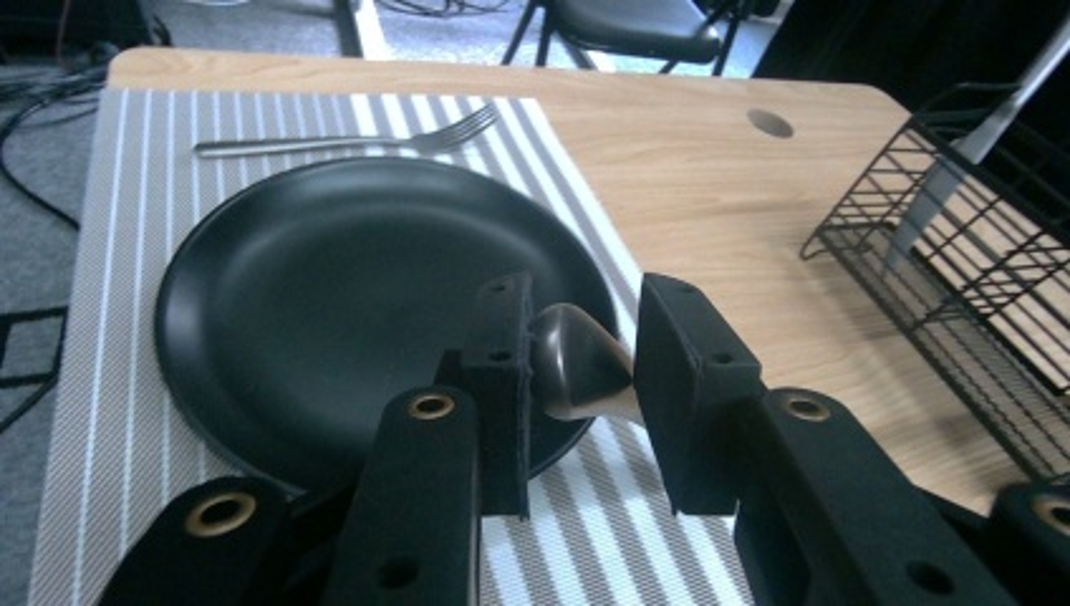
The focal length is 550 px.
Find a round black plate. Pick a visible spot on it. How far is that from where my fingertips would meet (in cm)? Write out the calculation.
Where the fingertips would meet: at (581, 339), depth: about 11.4 cm
Round black plate: at (316, 291), depth: about 27.7 cm
Ahead = object depth - fingertip depth = 27.7 - 11.4 = 16.3 cm
Right of the fingertips: about -12.0 cm
Down from the fingertips: about -1.4 cm
Total distance = sqrt(ahead^2 + right^2 + down^2) = sqrt(16.3^2 + (-12.0)^2 + (-1.4)^2) = 20.3 cm
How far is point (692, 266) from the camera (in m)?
0.376
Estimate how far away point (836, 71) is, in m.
1.460
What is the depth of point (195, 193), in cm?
31.2
